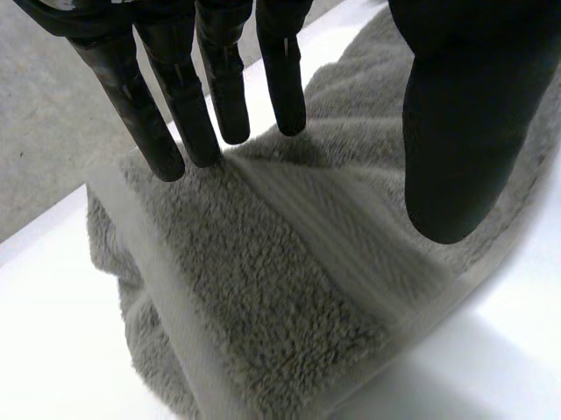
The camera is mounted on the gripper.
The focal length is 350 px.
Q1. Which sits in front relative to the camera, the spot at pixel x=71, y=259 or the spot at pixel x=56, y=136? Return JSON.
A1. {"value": "spot at pixel x=71, y=259"}

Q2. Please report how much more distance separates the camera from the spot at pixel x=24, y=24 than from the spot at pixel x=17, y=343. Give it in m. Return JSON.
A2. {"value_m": 0.277}

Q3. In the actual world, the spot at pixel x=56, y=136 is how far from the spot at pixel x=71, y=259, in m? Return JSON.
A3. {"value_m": 0.360}

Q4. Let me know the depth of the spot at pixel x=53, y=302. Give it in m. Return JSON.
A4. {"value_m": 0.311}

